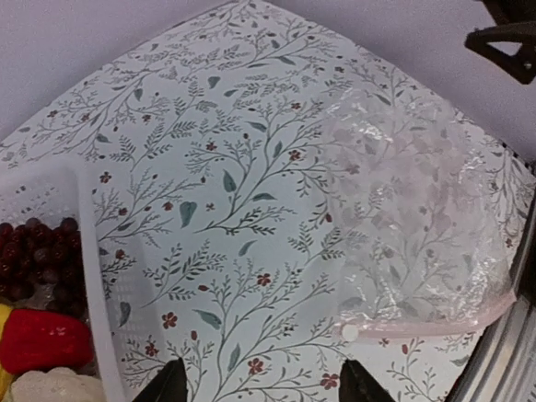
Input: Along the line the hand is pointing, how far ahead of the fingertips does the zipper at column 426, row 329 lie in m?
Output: 0.151 meters
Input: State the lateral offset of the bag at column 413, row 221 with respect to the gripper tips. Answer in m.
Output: right by 0.183 meters
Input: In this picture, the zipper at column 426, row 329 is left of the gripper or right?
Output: right
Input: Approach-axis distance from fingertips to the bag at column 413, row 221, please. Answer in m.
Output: 0.255 meters
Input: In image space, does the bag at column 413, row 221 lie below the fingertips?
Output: no
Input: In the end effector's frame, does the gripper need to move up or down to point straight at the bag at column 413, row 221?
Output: down
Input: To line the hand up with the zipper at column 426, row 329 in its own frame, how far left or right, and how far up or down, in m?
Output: right by 0.177 meters, down by 0.150 meters
